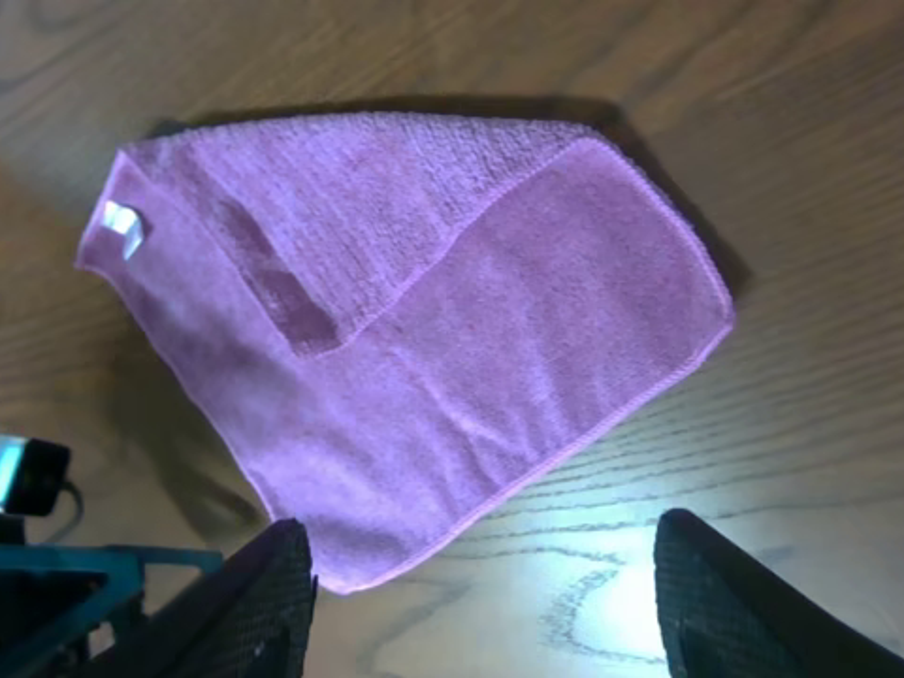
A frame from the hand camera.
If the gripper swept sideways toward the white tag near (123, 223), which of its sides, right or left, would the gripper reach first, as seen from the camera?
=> right
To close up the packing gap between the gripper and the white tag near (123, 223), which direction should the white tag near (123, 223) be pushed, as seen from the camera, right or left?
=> right
